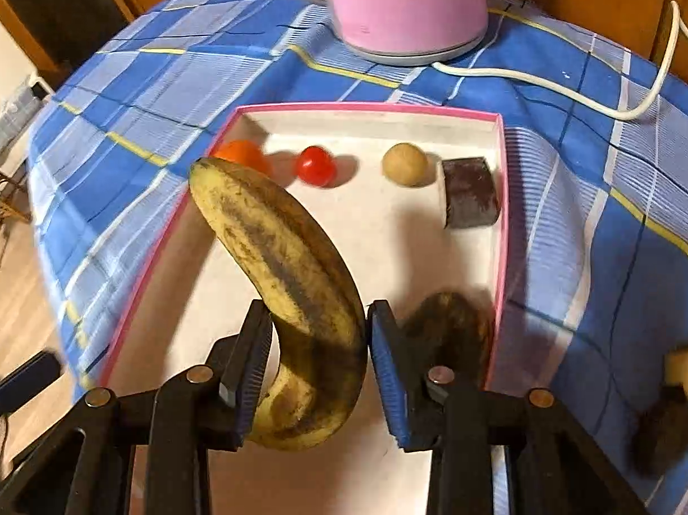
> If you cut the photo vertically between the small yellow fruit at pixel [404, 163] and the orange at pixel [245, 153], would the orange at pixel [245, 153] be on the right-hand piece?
No.
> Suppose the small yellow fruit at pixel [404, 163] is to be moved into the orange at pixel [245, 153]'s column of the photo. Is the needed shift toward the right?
No.
